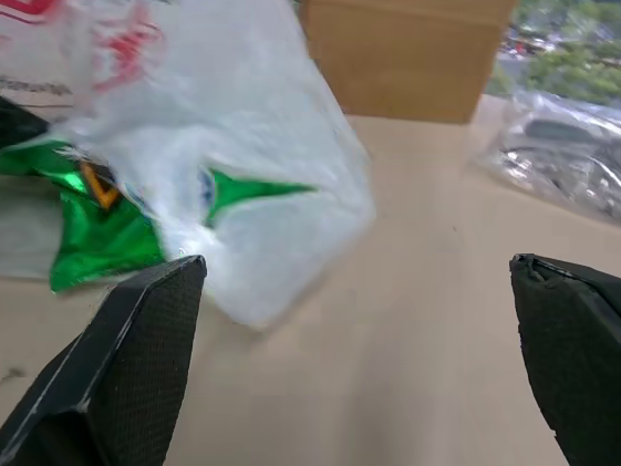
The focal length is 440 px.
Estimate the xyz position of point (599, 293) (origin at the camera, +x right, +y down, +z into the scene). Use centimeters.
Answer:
(4.9, 1.0, 7.2)

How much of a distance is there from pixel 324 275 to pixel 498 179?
0.607ft

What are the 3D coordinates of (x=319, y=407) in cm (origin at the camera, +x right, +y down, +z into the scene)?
(0.3, 5.8, 14.4)

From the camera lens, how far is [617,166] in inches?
11.51

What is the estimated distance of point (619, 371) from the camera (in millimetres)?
62

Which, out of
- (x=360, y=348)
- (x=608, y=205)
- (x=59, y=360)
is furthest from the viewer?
(x=608, y=205)

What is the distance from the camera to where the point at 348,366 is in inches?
6.30

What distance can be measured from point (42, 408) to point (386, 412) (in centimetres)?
11.5

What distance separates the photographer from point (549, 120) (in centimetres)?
34.9

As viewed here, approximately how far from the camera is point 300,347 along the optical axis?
0.540ft

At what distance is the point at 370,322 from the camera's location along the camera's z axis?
0.582ft

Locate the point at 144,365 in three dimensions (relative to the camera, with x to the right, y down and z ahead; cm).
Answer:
(-2.6, 2.1, 6.8)

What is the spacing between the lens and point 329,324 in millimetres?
174

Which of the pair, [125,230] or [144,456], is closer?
[144,456]

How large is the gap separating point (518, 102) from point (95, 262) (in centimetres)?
36.9

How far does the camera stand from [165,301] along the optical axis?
78 millimetres

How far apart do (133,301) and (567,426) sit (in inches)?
3.01

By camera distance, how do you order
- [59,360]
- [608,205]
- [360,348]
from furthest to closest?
[608,205]
[360,348]
[59,360]

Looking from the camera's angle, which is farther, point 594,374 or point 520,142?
point 520,142

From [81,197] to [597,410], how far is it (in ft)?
0.641

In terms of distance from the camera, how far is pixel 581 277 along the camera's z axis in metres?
0.076

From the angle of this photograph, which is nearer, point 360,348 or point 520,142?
point 360,348

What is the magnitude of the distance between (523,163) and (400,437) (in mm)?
236
